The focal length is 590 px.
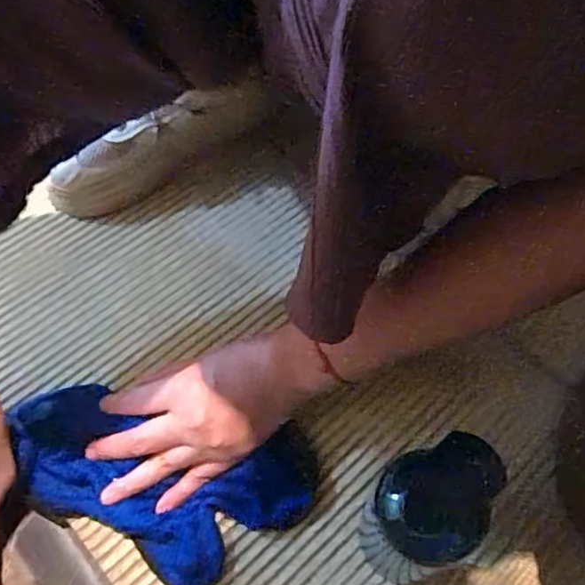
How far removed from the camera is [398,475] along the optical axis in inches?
13.40

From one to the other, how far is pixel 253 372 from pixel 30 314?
0.217 m

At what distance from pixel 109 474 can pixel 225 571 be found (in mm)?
103

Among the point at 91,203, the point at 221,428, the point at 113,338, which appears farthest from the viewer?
the point at 91,203

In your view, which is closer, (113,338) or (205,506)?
(205,506)

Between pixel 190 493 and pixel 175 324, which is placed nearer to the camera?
pixel 190 493

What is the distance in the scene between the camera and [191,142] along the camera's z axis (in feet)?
1.878

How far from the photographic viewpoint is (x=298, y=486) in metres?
0.429

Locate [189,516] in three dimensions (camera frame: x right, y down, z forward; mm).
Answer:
(-72, 156, 413)

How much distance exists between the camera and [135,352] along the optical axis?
485mm

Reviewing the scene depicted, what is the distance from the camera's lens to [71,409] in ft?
1.492

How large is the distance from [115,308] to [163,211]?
0.350ft

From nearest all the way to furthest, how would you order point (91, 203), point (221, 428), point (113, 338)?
point (221, 428) → point (113, 338) → point (91, 203)

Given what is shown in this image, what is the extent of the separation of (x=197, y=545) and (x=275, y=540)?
5.3 centimetres

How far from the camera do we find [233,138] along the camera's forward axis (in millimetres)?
579

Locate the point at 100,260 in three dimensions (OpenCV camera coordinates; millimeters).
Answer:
(-172, -28, 533)

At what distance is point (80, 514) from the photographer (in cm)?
42.0

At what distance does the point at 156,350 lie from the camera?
487 mm

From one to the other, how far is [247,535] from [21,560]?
161mm

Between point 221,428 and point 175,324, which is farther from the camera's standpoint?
point 175,324

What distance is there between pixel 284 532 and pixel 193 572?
6.7cm

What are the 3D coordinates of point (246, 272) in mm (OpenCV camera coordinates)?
(-41, -18, 527)

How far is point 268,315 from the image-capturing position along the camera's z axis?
502mm
